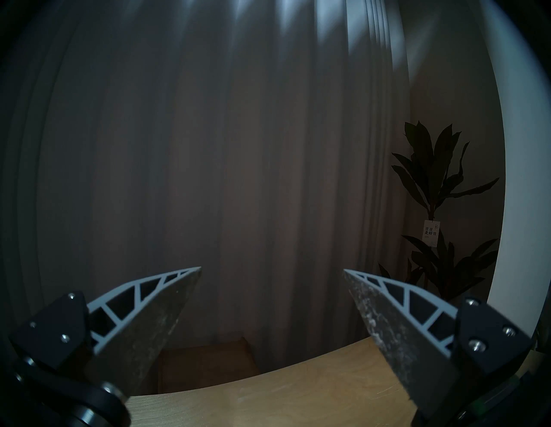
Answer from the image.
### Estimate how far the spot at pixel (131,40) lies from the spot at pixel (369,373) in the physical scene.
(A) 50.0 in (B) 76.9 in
A

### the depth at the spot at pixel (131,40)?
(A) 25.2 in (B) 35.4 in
A

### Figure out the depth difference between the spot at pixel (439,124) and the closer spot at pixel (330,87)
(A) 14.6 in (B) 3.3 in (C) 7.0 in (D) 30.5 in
C

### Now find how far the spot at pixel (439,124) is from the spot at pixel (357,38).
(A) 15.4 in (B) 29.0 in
B

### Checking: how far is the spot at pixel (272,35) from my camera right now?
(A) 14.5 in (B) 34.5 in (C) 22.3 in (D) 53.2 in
B

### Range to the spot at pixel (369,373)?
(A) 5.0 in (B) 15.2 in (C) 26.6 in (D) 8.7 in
B

